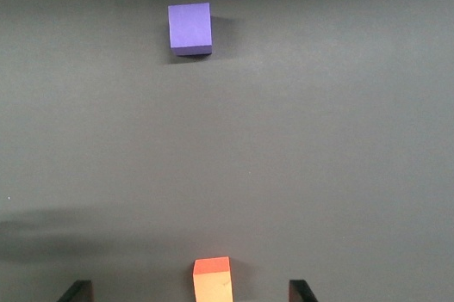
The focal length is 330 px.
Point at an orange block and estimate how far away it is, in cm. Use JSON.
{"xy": [213, 282], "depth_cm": 54.4}
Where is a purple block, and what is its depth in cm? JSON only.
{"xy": [189, 28], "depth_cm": 48.8}
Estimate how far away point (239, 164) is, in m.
0.57
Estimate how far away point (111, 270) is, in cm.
60.3
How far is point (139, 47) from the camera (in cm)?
54.5
